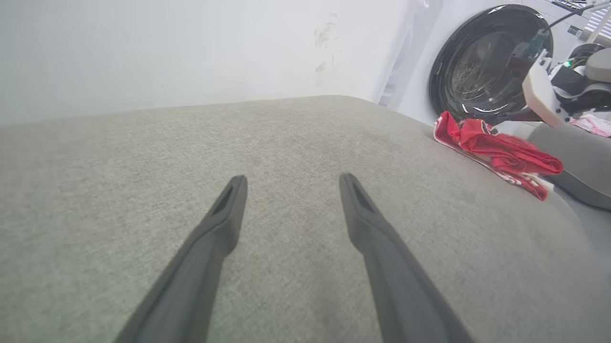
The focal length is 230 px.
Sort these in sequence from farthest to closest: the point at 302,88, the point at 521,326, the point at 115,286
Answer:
the point at 302,88
the point at 521,326
the point at 115,286

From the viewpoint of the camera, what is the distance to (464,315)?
132 millimetres

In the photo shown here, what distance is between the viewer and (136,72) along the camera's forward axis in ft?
1.321

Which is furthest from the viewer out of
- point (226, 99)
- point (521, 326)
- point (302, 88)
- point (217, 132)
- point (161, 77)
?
point (302, 88)

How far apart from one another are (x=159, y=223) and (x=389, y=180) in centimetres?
19.3

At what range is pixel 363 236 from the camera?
75 mm

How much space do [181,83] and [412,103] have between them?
0.977m

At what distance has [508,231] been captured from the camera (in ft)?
0.709

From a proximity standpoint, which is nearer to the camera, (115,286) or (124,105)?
(115,286)

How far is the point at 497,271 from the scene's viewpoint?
0.169 metres

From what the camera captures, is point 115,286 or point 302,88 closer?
point 115,286

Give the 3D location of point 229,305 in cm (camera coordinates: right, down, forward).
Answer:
(-3.4, 6.5, 10.5)

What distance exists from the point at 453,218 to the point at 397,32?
1002 mm

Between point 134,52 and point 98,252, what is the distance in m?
0.407

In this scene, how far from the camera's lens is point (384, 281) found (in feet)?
0.198

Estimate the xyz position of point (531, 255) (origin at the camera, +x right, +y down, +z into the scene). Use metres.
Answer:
(0.200, 0.081, 0.197)

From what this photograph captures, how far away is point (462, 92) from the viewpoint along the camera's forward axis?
1.032 m

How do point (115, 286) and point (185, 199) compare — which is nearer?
point (115, 286)

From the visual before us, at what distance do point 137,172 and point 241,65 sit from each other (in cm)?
44.9

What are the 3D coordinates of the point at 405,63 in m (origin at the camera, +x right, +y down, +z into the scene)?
(0.452, -0.452, 1.041)

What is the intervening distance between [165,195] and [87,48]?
1.191 feet

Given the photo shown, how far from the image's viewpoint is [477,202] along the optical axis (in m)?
0.244

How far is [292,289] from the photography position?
11.8cm
